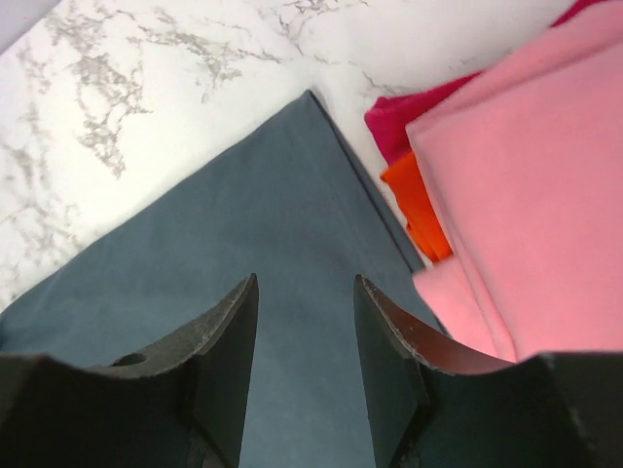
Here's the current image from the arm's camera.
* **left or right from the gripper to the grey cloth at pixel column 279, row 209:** Left
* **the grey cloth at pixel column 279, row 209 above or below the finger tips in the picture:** Above
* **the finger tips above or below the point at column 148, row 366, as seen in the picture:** Above
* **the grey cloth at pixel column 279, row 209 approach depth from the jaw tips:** 8.7 cm
